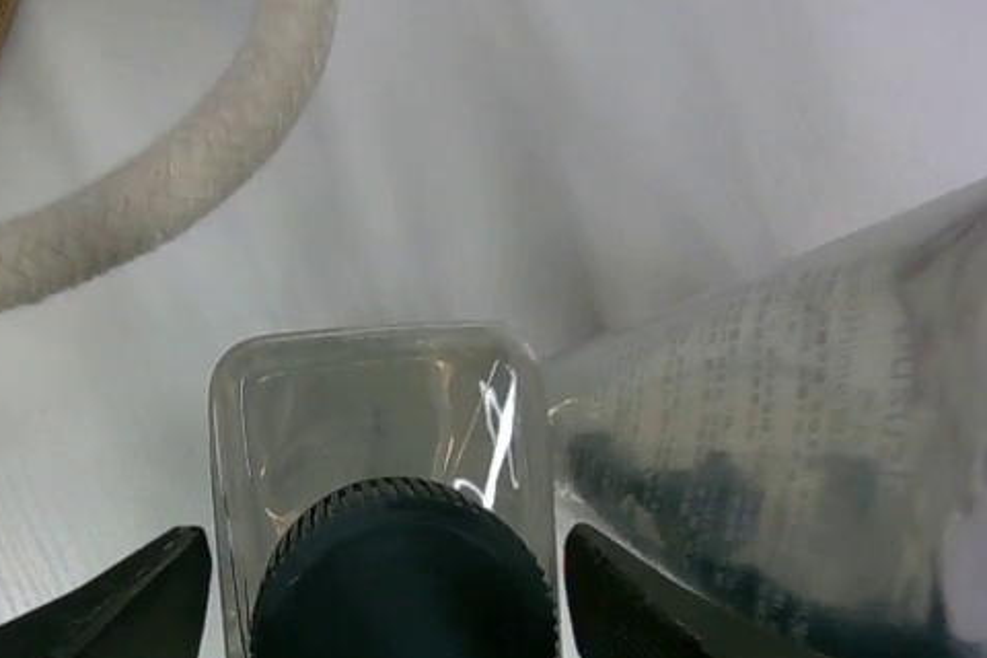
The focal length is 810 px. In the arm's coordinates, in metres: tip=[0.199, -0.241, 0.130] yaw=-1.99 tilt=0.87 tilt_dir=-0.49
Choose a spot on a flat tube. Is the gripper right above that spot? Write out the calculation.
Flat tube: pixel (796, 463)
Going straight down, the gripper lands at: (379, 546)
Gap right in the image: about 0.057 m
Gap up in the image: about 0.015 m
Image right, in the arm's axes = (cos(yaw), sin(yaw)) = (cos(-1.99), sin(-1.99)) = (-0.407, -0.913)
Image up, in the arm's axes = (-sin(yaw), cos(yaw)) = (0.913, -0.407)
Move = gap right * image right + gap up * image up = 0.057 * (-0.407, -0.913) + 0.015 * (0.913, -0.407) = (-0.010, -0.058) m
Goal = tip + move = (0.199, -0.241) + (-0.010, -0.058) = (0.189, -0.299) m
Distance to move = sqrt((-0.010)^2 + (-0.058)^2) = 0.059 m
Lined up (within 0.02 m)? 0.059 >= 0.02, so no
